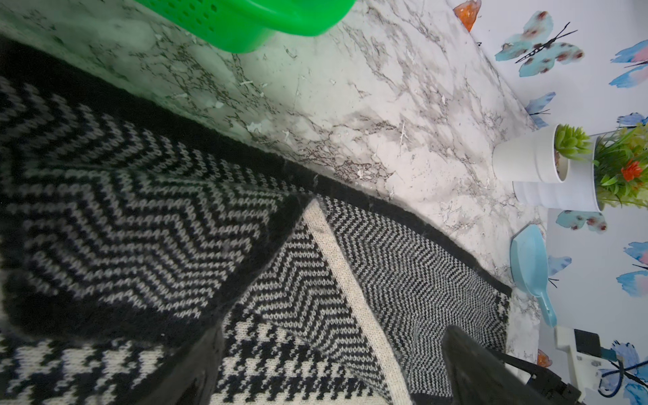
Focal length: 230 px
- from the fingertips, is the fabric @ (x=167, y=231) under 19 cm away
Answer in JSON.
- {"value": true}
- What offset, measured in the gripper's frame, separates the fingertips from the green basket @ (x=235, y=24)? Give it in centimeters. Answer in JSON. Use signs: + is left and up and forward.
- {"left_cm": 5.6, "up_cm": 11.8, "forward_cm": 10.9}
